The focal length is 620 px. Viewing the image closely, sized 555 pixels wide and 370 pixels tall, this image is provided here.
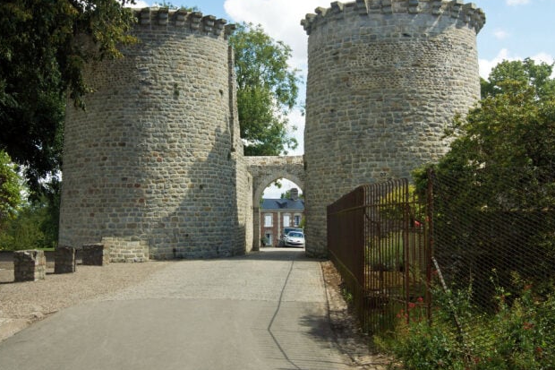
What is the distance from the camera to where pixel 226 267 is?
59.1ft

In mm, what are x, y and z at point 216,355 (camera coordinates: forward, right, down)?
(7299, -716, 1980)

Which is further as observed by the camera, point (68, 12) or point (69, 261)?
point (69, 261)

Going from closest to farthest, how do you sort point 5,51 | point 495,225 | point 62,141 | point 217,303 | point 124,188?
point 495,225, point 217,303, point 5,51, point 124,188, point 62,141

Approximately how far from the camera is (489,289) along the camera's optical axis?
778 cm

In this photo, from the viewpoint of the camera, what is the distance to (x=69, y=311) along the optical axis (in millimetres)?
10311

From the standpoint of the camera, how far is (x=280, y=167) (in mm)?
28606

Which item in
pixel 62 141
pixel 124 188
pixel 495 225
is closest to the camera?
pixel 495 225

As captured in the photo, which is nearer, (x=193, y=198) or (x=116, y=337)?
(x=116, y=337)

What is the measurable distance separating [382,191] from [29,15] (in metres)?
8.25

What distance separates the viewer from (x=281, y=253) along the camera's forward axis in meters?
26.0

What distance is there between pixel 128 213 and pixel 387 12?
36.8 feet

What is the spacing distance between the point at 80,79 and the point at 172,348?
34.6 feet

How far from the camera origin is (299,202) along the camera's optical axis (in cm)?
7421

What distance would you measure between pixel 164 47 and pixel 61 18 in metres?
8.18

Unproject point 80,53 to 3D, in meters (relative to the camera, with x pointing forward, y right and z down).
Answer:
(15.58, -5.00, -3.33)

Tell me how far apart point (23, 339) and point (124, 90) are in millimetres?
14406

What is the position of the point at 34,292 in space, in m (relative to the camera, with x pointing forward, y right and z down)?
(12.37, -4.84, 2.14)

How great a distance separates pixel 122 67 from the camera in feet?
70.5

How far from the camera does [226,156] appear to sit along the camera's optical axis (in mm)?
23572

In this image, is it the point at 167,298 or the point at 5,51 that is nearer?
the point at 167,298

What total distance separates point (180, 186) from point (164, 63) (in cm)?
438

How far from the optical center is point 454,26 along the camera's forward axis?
2160cm
